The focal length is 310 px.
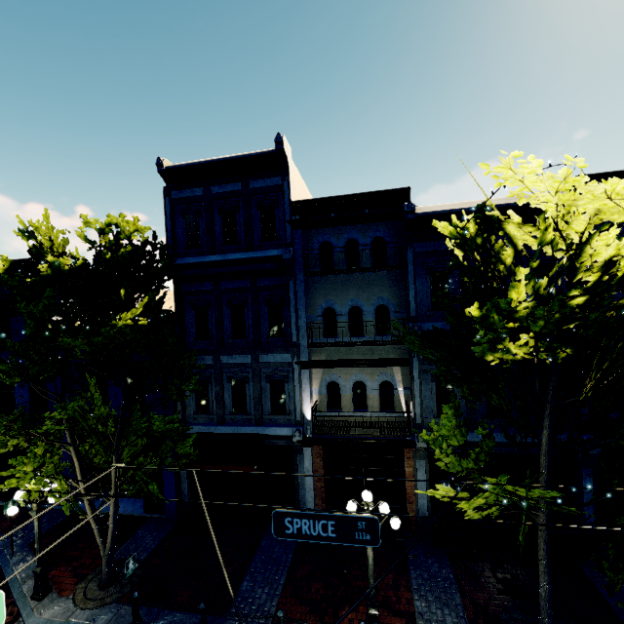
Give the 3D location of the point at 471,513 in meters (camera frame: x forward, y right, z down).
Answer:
(6.35, 3.25, 4.10)

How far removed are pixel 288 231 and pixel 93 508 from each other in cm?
1108

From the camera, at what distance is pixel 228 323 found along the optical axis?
12.8m

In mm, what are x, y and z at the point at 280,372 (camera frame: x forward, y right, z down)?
(12031, -1222, 2350)

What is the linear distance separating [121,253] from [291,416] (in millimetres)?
7973

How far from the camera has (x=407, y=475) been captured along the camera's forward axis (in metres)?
11.1

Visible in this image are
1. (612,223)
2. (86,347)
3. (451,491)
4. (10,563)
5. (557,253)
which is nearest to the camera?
(557,253)

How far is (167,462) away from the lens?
10.1m

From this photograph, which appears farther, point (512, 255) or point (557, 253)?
point (512, 255)

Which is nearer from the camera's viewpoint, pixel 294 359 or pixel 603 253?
pixel 603 253

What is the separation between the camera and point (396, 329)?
8039 mm

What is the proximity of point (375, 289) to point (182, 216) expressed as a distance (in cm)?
831

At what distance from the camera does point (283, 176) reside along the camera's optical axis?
11.8m

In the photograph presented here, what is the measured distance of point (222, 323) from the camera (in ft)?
42.0

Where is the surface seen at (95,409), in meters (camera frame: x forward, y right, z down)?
(8.54, -5.94, 2.66)

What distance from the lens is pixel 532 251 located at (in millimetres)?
10320

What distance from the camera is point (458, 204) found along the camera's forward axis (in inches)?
409

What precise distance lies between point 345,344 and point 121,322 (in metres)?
6.49

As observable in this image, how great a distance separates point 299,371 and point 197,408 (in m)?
4.70

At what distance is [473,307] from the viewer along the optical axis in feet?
18.7

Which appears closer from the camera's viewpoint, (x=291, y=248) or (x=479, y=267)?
(x=479, y=267)

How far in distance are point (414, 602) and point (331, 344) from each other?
7505 mm

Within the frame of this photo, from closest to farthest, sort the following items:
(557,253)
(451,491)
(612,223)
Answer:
(557,253)
(451,491)
(612,223)
